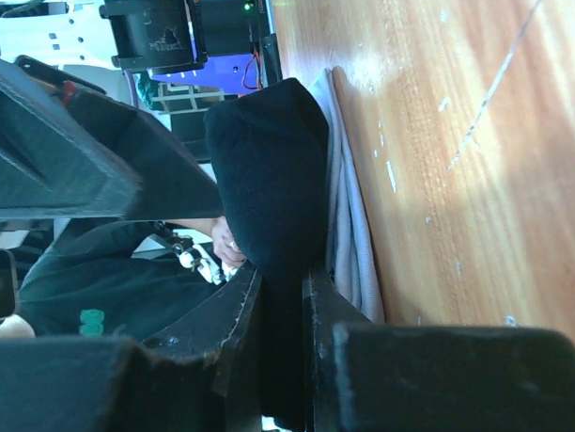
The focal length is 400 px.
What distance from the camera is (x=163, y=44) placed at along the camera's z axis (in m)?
0.41

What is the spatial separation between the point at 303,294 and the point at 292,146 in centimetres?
4.9

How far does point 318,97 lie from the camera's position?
0.17m

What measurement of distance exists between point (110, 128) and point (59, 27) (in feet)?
0.90

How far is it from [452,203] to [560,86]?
1.27 inches

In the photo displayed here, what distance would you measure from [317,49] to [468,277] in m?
0.14

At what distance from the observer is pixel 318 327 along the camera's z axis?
0.261ft

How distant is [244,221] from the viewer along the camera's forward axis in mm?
130

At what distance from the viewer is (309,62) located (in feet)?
0.68

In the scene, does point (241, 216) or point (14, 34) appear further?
point (14, 34)

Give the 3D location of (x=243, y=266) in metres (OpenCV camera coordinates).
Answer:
(-0.014, 0.016, 0.128)

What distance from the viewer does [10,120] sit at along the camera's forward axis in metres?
0.15

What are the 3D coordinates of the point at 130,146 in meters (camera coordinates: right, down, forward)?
(-0.088, -0.039, 0.230)

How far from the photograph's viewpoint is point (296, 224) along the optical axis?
126 millimetres

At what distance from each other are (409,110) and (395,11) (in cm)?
2.2

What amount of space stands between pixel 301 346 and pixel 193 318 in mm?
41

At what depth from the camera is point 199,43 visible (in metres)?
0.43

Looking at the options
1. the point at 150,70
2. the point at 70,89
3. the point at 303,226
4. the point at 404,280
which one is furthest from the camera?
the point at 150,70

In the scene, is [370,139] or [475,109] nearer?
[475,109]

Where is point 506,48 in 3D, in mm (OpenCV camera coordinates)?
(29, -22, 52)

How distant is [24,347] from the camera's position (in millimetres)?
35

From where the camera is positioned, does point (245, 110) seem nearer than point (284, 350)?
No

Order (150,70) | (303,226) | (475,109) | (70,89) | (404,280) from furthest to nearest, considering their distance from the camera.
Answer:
(150,70) > (70,89) > (303,226) > (404,280) > (475,109)
